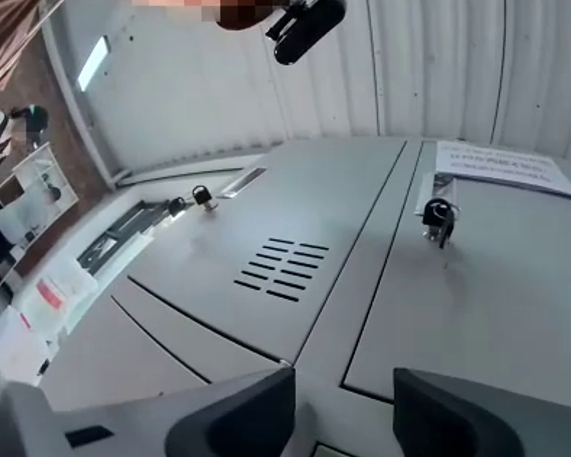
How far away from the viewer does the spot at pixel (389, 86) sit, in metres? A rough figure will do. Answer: 1.11 m.
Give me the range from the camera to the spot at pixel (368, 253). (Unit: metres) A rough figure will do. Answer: 0.16 m.
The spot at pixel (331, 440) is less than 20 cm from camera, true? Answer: Yes.
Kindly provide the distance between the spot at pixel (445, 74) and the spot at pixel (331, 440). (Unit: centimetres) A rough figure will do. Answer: 150 cm.
